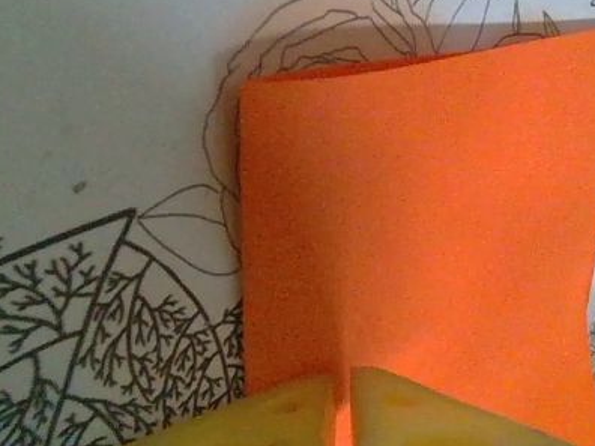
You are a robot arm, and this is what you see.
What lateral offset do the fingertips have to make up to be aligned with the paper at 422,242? Right: 1.3 cm.
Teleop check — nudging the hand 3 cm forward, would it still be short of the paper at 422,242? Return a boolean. False
